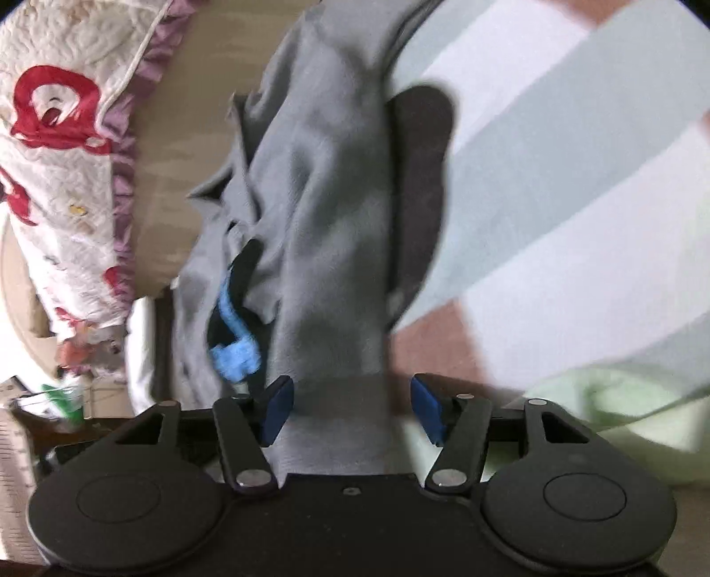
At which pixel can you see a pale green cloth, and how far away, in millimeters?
(621, 412), 79 millimeters

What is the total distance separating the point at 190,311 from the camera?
0.503 metres

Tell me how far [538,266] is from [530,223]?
19 mm

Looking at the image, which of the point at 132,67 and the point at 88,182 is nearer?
the point at 132,67

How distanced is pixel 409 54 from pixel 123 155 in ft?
1.720

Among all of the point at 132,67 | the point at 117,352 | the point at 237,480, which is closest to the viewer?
the point at 237,480

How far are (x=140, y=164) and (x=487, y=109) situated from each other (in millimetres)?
599

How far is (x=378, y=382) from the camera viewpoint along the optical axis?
0.566ft

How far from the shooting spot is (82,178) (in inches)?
17.40

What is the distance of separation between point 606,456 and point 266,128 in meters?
0.395

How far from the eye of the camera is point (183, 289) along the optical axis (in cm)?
52.3

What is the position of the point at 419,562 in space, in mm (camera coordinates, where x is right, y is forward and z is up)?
(10, 37, -38)

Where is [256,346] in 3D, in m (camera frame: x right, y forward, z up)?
(-0.087, 0.303, -0.037)

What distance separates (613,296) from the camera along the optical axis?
8.9cm

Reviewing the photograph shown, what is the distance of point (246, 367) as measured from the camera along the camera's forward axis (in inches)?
12.87

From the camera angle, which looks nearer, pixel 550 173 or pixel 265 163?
pixel 550 173

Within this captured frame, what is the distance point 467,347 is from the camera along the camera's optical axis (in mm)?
141

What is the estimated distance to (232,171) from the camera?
0.457 m
